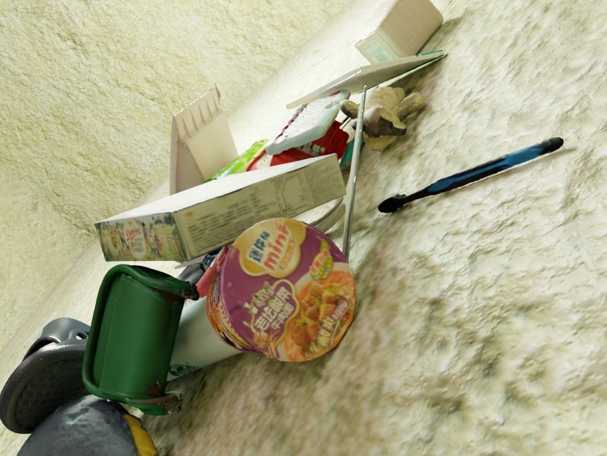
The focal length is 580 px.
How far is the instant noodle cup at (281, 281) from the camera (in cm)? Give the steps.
Edges: (206, 295), (355, 295)
True size across the line of sight: about 12.4 cm
Size in pixels = 355 - 206 = 149 px
Depth = focal length * true size / size in pixels = 580 * 12.4 / 149 = 48.3 cm
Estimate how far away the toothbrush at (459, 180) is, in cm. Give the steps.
Edges: (378, 209), (563, 140)
True size across the line of sight: about 16.5 cm
Size in pixels = sqrt((563 - 378)^2 + (209 - 140)^2) = 197 px
Depth = focal length * true size / size in pixels = 580 * 16.5 / 197 = 48.6 cm
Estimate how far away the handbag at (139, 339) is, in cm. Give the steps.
Edges: (152, 268), (130, 405)
True size across the line of sight: about 13.1 cm
Size in pixels = sqrt((152 - 130)^2 + (405 - 268)^2) = 139 px
Depth = focal length * true size / size in pixels = 580 * 13.1 / 139 = 54.7 cm
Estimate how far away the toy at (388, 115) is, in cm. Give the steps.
Edges: (363, 138), (421, 94)
True size across the line of sight: about 9.2 cm
Size in pixels = sqrt((421 - 363)^2 + (138 - 94)^2) = 73 px
Depth = focal length * true size / size in pixels = 580 * 9.2 / 73 = 73.1 cm
